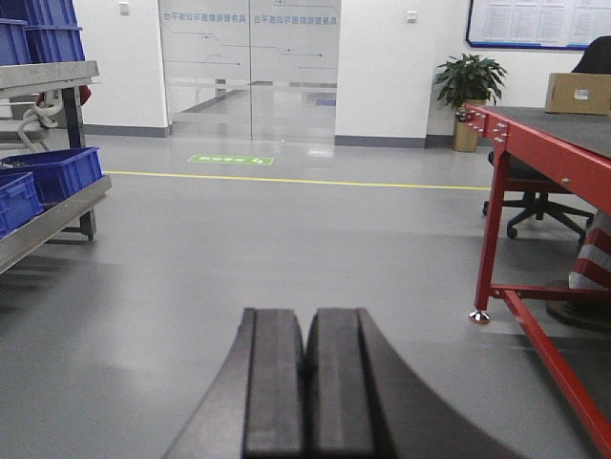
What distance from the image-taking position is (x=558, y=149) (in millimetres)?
1275

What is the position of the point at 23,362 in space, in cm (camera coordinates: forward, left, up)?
(153.6, 91.6, -48.0)

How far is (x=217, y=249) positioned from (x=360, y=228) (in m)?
0.846

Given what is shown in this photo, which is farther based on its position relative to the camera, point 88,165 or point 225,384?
point 88,165

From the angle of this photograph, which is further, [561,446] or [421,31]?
[421,31]

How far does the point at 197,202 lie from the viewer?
3.114m

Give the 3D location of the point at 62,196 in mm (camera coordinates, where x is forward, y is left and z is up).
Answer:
(2000, 1028, 76)

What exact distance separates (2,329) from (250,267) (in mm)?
994

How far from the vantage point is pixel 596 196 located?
1059 mm

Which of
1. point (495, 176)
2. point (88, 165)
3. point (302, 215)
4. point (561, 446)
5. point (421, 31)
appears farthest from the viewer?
point (421, 31)

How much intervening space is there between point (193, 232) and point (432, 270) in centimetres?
128.5

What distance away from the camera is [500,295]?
1804 millimetres

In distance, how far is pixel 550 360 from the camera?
54.75 inches

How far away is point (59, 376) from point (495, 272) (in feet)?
6.053

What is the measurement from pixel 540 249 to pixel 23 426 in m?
2.375

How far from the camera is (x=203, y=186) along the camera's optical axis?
344.2 cm

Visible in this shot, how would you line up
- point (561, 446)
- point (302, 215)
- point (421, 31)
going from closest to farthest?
point (561, 446) < point (302, 215) < point (421, 31)

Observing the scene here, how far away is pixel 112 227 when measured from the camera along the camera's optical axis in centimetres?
266.4

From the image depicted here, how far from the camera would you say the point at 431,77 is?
4.737m

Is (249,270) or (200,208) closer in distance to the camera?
(249,270)

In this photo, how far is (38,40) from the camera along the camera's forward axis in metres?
1.785

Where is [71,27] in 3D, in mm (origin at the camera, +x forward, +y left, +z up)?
(1984, 983, 782)

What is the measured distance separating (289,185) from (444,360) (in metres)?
2.131
